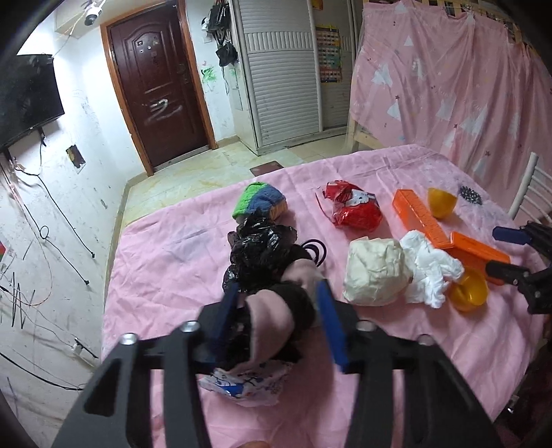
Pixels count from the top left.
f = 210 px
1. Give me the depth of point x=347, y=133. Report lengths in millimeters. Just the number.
1630
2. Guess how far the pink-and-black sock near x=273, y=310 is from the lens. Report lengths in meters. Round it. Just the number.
0.10
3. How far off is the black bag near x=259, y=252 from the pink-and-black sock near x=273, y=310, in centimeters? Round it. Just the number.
5
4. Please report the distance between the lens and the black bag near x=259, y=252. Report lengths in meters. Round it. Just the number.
0.15
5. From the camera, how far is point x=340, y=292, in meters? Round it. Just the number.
0.16
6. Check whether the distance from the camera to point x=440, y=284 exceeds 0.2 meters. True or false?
False.
